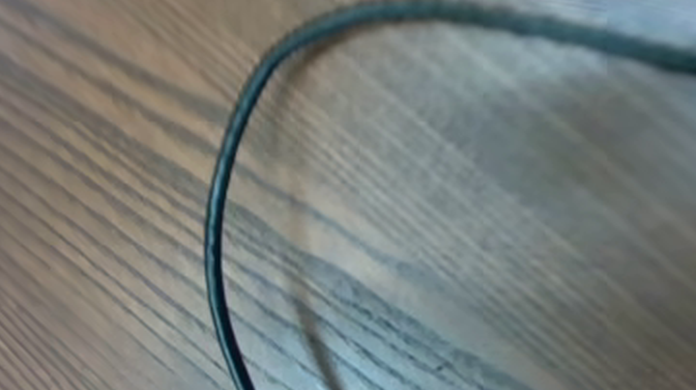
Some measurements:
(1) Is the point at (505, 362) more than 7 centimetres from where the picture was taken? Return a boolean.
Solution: True
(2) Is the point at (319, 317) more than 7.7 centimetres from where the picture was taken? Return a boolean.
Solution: True
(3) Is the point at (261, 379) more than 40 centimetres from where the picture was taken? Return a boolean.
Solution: False
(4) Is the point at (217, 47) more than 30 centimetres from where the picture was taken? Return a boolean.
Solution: False
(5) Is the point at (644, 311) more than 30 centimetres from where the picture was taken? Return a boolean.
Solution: False
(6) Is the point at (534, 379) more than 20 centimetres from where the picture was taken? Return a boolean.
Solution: False
